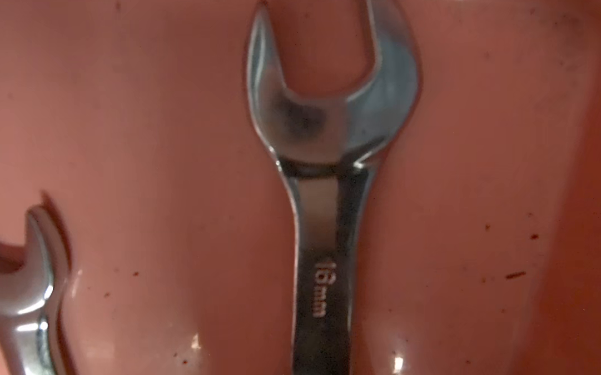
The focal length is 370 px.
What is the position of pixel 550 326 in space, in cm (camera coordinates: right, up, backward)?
(5.6, -2.9, -8.2)

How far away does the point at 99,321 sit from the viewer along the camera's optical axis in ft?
0.29

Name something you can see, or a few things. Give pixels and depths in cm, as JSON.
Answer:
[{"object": "small wrench", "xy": [36, 358], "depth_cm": 8.4}, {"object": "large wrench", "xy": [322, 300], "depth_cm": 8.1}]

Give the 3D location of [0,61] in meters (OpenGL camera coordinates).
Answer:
(-0.060, 0.023, -0.077)

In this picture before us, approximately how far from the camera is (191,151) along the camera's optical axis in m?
0.08

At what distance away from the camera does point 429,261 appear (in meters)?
0.08

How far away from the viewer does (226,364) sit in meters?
0.09

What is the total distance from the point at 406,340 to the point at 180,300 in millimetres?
55

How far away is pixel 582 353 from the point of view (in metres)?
0.07

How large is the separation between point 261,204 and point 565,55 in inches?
2.61

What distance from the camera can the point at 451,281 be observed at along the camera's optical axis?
0.09m

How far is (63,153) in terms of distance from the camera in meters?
0.08

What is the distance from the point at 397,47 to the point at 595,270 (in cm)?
5.7

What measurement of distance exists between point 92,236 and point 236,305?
0.04m

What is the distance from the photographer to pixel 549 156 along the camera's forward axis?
80 mm
